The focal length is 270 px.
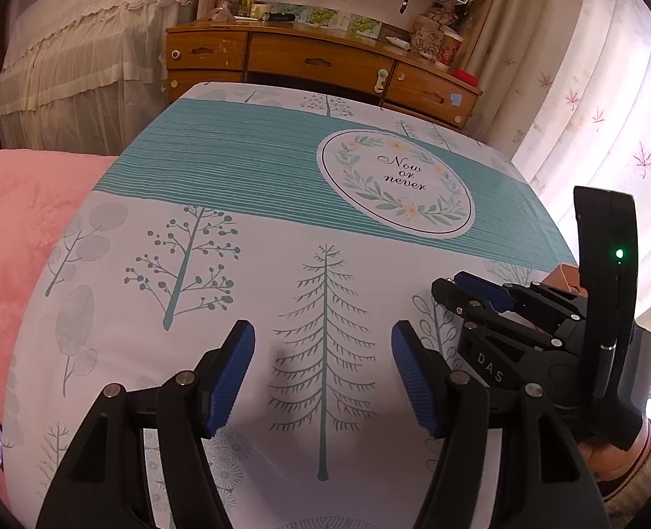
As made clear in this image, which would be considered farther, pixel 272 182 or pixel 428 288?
pixel 272 182

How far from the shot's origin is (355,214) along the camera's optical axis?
0.772 feet

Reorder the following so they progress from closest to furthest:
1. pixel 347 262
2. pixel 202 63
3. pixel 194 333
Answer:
pixel 194 333
pixel 347 262
pixel 202 63

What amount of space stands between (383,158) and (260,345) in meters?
0.26

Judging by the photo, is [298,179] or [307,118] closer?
[298,179]

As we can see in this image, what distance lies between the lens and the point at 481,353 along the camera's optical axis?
109 millimetres

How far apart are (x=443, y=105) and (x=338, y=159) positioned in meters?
0.78

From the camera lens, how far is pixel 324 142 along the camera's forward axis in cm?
30.1

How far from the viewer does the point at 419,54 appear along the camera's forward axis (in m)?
0.91

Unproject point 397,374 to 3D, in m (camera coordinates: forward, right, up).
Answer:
(0.157, 0.045, -0.070)

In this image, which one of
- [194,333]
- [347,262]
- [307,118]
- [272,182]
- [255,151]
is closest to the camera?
[194,333]

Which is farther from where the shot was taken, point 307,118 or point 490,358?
point 307,118

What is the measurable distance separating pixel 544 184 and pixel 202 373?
0.76 meters

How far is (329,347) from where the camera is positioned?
6.29 inches

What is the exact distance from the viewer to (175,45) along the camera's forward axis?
0.61 metres

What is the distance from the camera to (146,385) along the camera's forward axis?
118 mm

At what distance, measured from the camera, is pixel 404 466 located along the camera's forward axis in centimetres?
12.2

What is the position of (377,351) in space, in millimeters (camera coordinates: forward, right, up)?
(164, 33, -56)

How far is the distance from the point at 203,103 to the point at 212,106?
22 millimetres

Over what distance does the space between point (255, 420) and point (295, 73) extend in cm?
95.3

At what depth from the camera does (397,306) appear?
0.615ft

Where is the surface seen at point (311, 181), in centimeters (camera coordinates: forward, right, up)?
(24.9, -1.4, 7.9)

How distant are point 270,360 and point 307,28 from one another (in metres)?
1.10
